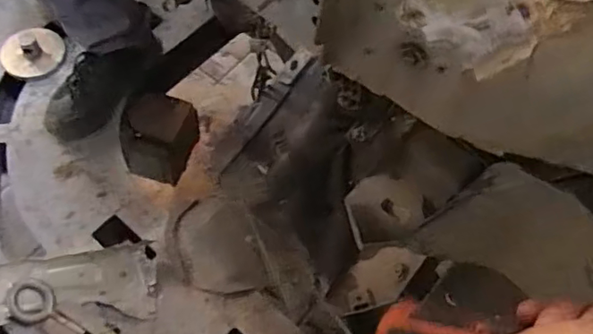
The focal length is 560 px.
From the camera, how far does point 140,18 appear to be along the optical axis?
105.3cm

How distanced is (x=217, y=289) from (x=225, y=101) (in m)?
0.919

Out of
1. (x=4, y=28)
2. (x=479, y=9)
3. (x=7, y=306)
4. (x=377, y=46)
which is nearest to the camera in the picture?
(x=479, y=9)

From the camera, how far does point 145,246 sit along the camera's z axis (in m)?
0.930

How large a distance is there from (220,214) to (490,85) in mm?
672

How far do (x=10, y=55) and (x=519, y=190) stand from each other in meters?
1.018

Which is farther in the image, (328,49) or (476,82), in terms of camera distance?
(328,49)

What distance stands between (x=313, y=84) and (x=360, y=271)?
343mm

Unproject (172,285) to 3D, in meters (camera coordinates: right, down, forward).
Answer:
(-0.207, 0.197, 0.923)

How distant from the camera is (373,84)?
46.4cm

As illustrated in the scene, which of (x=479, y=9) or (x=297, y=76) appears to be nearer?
(x=479, y=9)

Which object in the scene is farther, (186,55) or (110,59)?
(186,55)

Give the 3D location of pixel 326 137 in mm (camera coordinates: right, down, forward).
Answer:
(52, -51, 967)

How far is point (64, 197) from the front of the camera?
3.264ft

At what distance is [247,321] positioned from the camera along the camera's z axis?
905 mm

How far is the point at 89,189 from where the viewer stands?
3.292ft

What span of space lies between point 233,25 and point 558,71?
0.957m

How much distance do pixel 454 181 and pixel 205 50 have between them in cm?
75.8

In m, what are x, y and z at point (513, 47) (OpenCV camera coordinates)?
(0.135, -0.074, 0.357)

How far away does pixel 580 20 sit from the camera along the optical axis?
12.43 inches

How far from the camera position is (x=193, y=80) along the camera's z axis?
1.854 m

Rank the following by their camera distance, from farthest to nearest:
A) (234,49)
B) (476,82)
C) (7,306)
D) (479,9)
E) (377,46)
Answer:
(234,49) > (7,306) > (377,46) > (476,82) > (479,9)

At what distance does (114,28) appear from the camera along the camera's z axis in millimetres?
973
